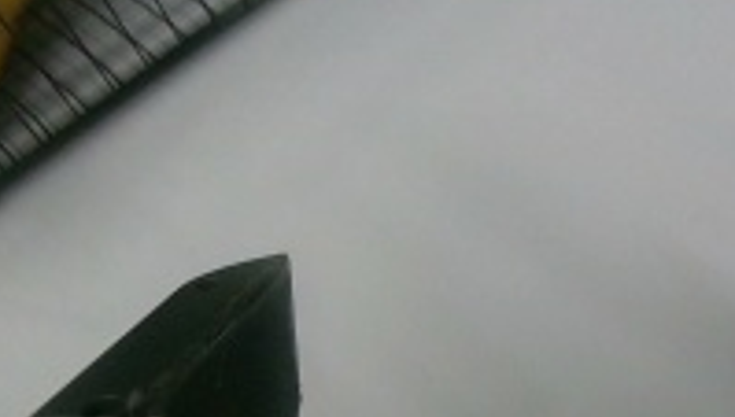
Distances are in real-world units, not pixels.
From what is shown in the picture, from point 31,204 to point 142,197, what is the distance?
3.3 centimetres

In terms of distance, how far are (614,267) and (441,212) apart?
0.051m

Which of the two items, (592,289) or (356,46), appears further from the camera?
(356,46)

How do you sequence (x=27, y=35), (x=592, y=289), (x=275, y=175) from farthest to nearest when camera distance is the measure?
(x=27, y=35), (x=275, y=175), (x=592, y=289)

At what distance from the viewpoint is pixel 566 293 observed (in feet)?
0.671

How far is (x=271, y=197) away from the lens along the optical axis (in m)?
0.243

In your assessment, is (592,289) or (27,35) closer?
(592,289)

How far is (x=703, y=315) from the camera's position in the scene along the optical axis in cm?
19.2

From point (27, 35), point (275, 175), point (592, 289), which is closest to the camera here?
point (592, 289)

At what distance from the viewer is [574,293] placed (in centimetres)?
20.4

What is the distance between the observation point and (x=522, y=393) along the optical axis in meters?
0.192

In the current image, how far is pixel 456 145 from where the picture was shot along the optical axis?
0.785 ft

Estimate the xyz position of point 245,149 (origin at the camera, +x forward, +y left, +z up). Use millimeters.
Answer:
(255, 35, 17)

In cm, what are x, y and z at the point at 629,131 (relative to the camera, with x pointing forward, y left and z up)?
(22.9, -7.7, 2.3)

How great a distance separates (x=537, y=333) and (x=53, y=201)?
0.150 m

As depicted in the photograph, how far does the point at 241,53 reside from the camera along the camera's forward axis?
0.279m

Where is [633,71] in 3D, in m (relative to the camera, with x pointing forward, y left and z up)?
(0.241, -0.082, 0.043)

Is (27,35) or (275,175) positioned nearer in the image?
(275,175)

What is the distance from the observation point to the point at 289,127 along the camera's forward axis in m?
0.257

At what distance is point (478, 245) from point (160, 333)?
146 millimetres

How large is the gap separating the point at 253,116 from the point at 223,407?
189mm

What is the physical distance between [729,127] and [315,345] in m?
0.133

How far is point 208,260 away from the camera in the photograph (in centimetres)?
23.5
